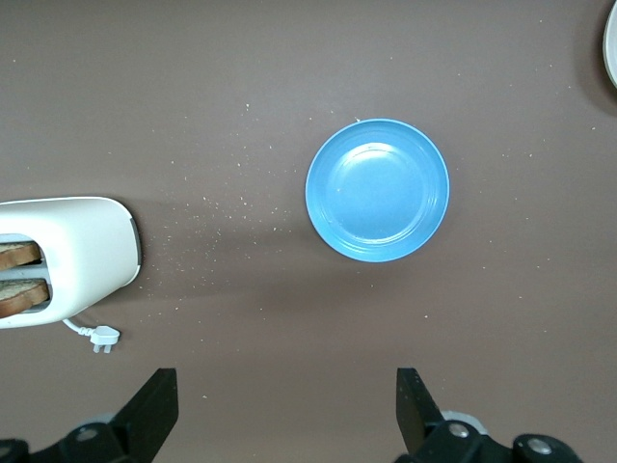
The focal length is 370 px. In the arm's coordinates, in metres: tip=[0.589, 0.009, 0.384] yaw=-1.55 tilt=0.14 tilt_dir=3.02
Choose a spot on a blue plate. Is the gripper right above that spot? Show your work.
Blue plate: pixel (378, 183)
Going straight down, the gripper lands at: (309, 220)
Offset right in the image ≈ 0.098 m
Offset up in the image ≈ 0.048 m
Image right, in the arm's axes = (cos(yaw), sin(yaw)) = (cos(-1.55), sin(-1.55)) = (0.021, -1.000)
Image up, in the arm's axes = (-sin(yaw), cos(yaw)) = (1.000, 0.021)
Move = offset right · image right + offset up · image up = 0.098 · (0.021, -1.000) + 0.048 · (1.000, 0.021) = (0.050, -0.097) m
New position = tip + move = (0.589, 0.009) + (0.050, -0.097) = (0.639, -0.088) m
Distance to move = √(0.050² + (-0.097)²) = 0.109 m
Lined up (within 0.02 m)? 0.109 ≥ 0.02, so no
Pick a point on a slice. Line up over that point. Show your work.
Slice: pixel (20, 294)
Going straight down, the gripper lands at: (309, 220)
Offset right in the image ≈ -0.289 m
Offset up in the image ≈ -0.040 m
Image right, in the arm's axes = (cos(yaw), sin(yaw)) = (cos(-1.55), sin(-1.55)) = (0.021, -1.000)
Image up, in the arm's axes = (-sin(yaw), cos(yaw)) = (1.000, 0.021)
Move = offset right · image right + offset up · image up = -0.289 · (0.021, -1.000) + (-0.040) · (1.000, 0.021) = (-0.046, 0.288) m
New position = tip + move = (0.589, 0.009) + (-0.046, 0.288) = (0.543, 0.297) m
Distance to move = √((-0.046)² + 0.288²) = 0.292 m
Lined up already (within 0.02 m)? 0.292 ≥ 0.02, so no
